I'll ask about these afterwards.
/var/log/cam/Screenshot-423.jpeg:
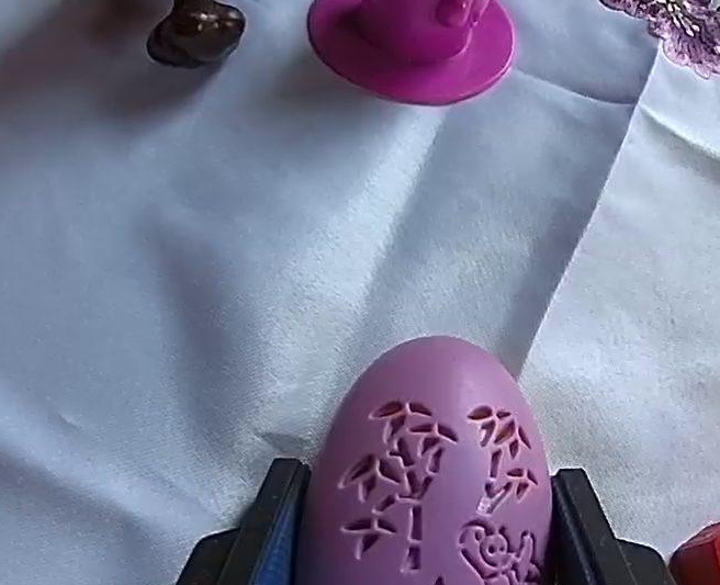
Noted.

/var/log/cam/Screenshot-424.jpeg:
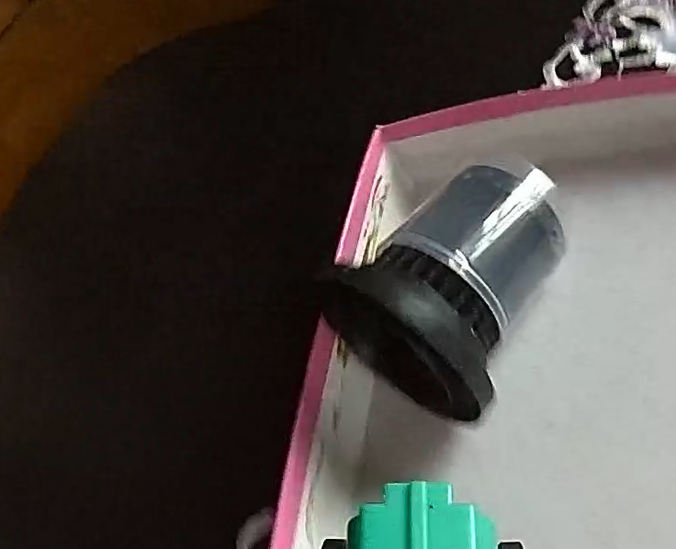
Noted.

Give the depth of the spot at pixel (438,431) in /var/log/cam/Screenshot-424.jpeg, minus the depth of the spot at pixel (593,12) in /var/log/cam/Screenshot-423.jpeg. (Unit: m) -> -0.027 metres.
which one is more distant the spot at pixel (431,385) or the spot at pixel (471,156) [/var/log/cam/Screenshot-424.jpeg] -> The spot at pixel (471,156).
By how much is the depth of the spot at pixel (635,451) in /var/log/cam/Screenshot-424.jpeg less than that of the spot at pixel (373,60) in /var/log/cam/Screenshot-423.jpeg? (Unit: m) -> 0.044 metres.
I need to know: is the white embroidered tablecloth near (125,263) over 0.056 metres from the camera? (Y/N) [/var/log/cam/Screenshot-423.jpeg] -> Y.
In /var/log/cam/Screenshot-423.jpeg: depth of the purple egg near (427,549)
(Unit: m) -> 0.093 metres.
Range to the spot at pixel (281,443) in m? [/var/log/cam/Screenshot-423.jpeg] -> 0.125 metres.
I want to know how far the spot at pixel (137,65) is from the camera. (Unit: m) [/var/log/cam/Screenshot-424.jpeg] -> 0.639 metres.
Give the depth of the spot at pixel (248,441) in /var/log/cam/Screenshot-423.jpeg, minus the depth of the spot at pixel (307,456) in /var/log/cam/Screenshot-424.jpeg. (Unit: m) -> -0.027 metres.
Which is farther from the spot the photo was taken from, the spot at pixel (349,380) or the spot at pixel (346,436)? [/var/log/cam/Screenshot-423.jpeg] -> The spot at pixel (349,380).
